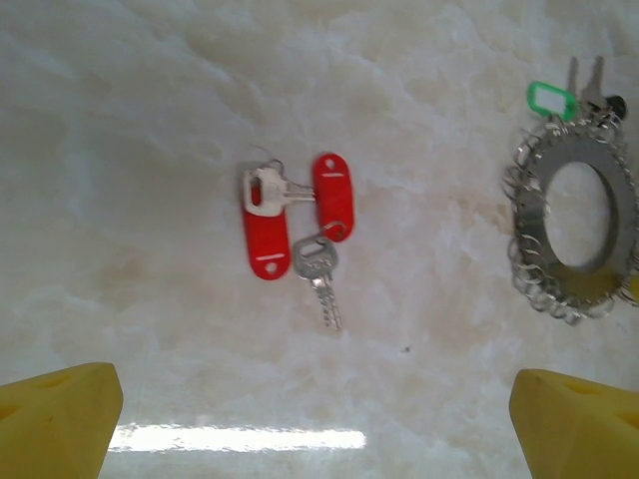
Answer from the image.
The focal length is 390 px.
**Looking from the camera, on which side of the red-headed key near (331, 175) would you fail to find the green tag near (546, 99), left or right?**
Left

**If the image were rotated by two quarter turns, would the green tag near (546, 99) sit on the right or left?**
Left

